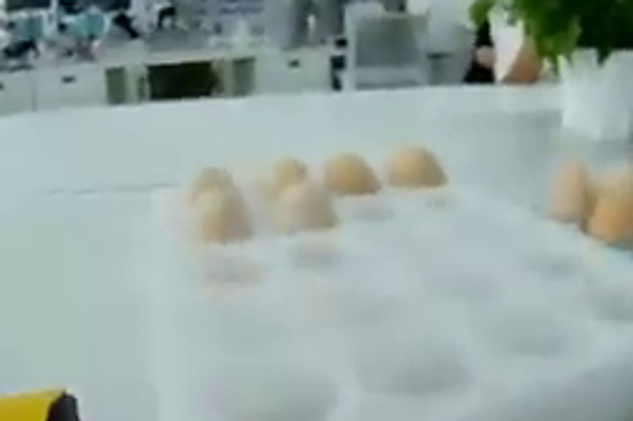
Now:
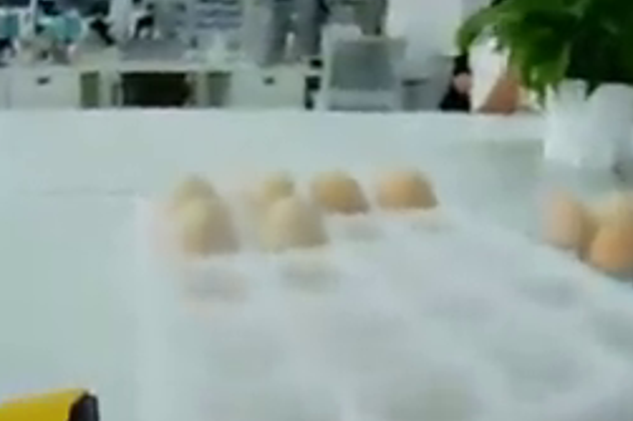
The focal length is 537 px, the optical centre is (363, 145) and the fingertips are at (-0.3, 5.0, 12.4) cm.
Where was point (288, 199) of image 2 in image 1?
[300, 184]
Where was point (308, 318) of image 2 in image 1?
[318, 299]
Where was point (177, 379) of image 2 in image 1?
[193, 358]
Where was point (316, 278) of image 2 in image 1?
[326, 260]
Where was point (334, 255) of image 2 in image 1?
[343, 237]
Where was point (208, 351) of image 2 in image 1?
[221, 334]
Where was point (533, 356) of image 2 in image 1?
[532, 329]
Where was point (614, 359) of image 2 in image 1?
[611, 329]
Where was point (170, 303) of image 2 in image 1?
[185, 291]
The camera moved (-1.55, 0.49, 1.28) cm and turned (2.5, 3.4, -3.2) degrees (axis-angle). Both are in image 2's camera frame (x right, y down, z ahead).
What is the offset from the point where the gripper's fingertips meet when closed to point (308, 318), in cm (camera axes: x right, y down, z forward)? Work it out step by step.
In image 1: (318, 299)
Lens distortion: small
Without the rotation = (318, 299) rotated by (-2.5, -3.4, 3.2) degrees = (275, 322)
Parallax in x = 275 - 308 = -33 px
Pixels from centre = 275 - 363 = -88 px
Depth = (focal length * move right - pixels from centre * move ahead) / parallax = (537 * (-1.55) - (-88) * 1.28) / (-33) = (-832.35 - (-112.64)) / (-33) = -719.71 / (-33) = 21.8 cm
Right of the camera ~ -2.3 cm
Down from the camera ~ 7.4 cm
From the fingertips = (right, down, depth) - fingertips = (-2.3, 7.4, 21.8) - (-0.3, 5.0, 12.4) = (-2.0, 2.4, 9.4) cm
Between the fingers? no
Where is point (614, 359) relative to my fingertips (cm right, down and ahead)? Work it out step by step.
In image 1: (611, 329)
Lens distortion: too large to triangulate
Depth by eye ~ 18.7 cm
Right of the camera ~ 10.1 cm
Down from the camera ~ 8.6 cm
From the fingertips = (right, down, depth) - fingertips = (10.1, 8.6, 18.7) - (-0.3, 5.0, 12.4) = (10.4, 3.6, 6.3) cm
Between the fingers? no
